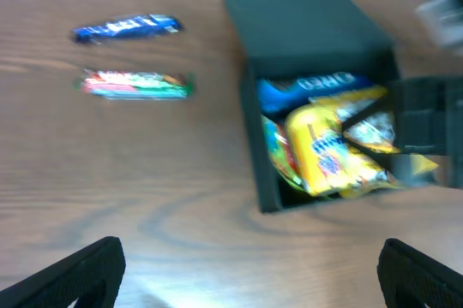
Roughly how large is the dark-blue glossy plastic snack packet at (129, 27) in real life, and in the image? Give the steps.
Real size ≈ 13.5 cm
Opposite edges: (72, 33), (179, 23)
Apparent size = √((179 - 72)² + (33 - 23)²) = 107 px
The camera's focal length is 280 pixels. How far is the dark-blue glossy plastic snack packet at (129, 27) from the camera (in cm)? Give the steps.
Distance = focal length × real size / apparent size = 280 × 13.5 / 107 = 35.3 cm
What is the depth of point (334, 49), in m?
0.343
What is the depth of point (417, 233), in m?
0.393
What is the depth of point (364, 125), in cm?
34.9
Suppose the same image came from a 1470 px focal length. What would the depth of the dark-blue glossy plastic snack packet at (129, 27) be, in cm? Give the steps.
Distance = focal length × real size / apparent size = 1470 × 13.5 / 107 = 185.5 cm
